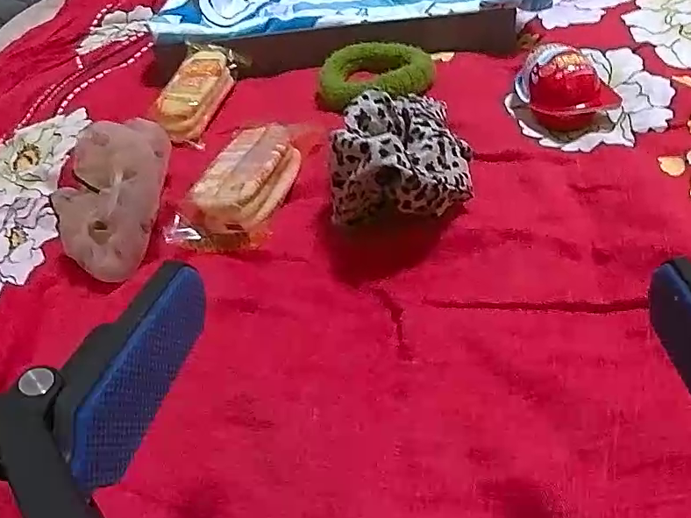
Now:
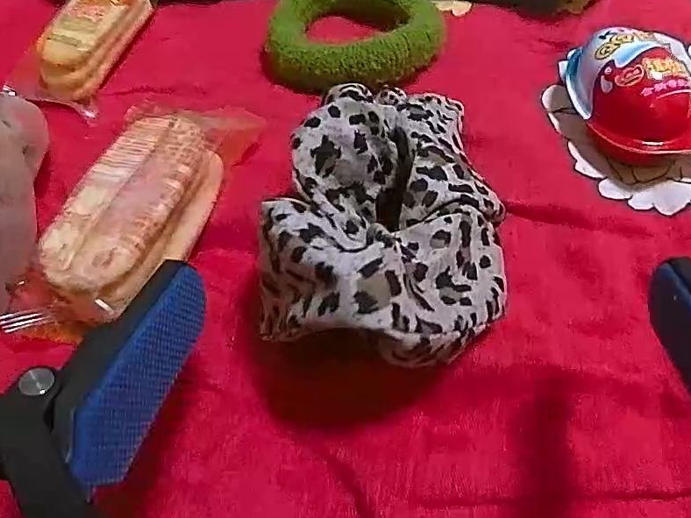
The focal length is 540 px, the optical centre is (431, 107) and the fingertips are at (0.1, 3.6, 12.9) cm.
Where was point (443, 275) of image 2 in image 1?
[429, 165]
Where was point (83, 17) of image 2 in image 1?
[188, 85]
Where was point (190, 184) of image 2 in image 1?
[283, 157]
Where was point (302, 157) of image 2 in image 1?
[350, 119]
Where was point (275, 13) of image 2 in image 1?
[322, 71]
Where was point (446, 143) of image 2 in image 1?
[431, 113]
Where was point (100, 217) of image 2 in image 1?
[230, 172]
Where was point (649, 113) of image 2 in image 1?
[564, 89]
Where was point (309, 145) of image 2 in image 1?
[353, 113]
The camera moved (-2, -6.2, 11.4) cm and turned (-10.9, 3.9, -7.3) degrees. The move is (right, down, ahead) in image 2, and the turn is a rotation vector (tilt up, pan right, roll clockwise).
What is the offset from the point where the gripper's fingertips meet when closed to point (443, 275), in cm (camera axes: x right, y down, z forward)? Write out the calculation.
In image 1: (429, 165)
Lens distortion: small
Without the rotation = (429, 165) rotated by (10.9, -3.9, 7.3) degrees = (391, 59)
Shift in y = 59 − 275 = -216 px
Pixels from centre = 59 − 107 = -48 px
Depth = (focal length × move down − pixels from centre × move ahead) ÷ shift = (540 × (-6.2) − (-48) × 11.4) ÷ (-216) = (-3348 − (-547.2)) ÷ (-216) = -2800.8 ÷ (-216) = 13.0 cm
Right of the camera ≈ 0.3 cm
Down from the camera ≈ 4.2 cm
From the fingertips = (right, down, depth) − fingertips = (0.3, 4.2, 13.0) − (0.1, 3.6, 12.9) = (0.2, 0.6, 0.1) cm
Would the fingertips close on that exact spot? yes
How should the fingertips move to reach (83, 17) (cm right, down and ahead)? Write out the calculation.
In image 1: (188, 85)
Lens distortion: too large to triangulate
Estimated depth ≈ 22.2 cm
Right of the camera ≈ -17.0 cm
Down from the camera ≈ -4.4 cm
From the fingertips = (right, down, depth) − fingertips = (-17.0, -4.4, 22.2) − (0.1, 3.6, 12.9) = (-17.1, -8.0, 9.3) cm
Would the fingertips close on that exact spot? no
